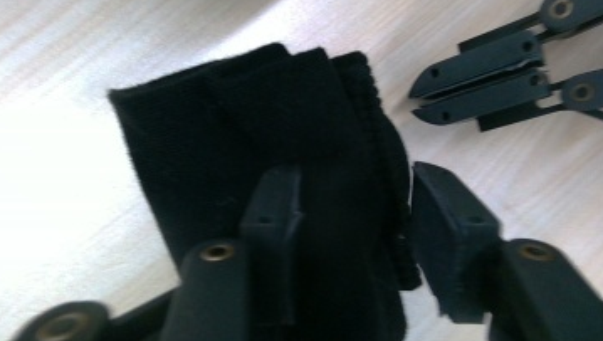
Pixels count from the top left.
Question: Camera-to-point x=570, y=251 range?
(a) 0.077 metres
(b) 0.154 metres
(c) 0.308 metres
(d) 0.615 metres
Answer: b

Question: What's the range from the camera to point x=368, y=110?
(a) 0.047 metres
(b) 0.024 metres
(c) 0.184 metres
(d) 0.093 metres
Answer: d

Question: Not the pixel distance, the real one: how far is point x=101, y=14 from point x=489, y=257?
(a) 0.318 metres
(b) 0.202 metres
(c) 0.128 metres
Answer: c

